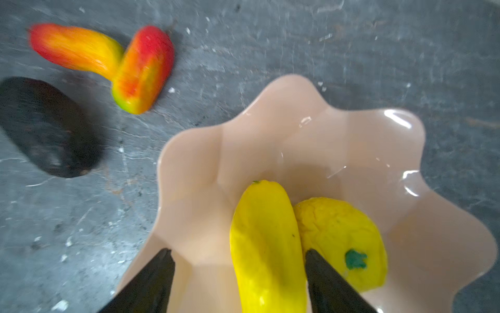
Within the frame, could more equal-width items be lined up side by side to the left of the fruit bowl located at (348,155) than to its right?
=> Yes.
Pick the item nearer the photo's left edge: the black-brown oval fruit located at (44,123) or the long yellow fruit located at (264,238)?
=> The black-brown oval fruit.
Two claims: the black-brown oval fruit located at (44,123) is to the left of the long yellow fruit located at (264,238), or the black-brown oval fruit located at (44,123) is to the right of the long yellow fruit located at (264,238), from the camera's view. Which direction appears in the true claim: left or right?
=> Left.
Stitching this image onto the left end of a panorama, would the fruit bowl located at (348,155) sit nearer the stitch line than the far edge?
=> Yes.
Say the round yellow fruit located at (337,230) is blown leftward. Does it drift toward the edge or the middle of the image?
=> The middle.
